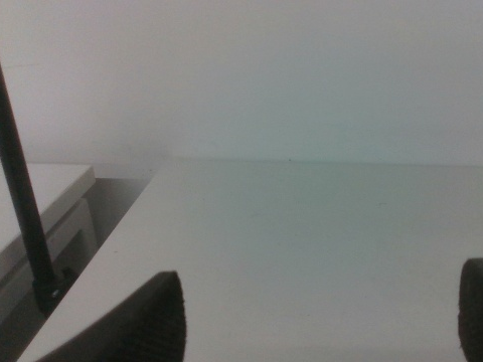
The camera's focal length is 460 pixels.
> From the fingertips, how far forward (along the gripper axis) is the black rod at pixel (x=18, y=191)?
Around 30.6 cm forward.
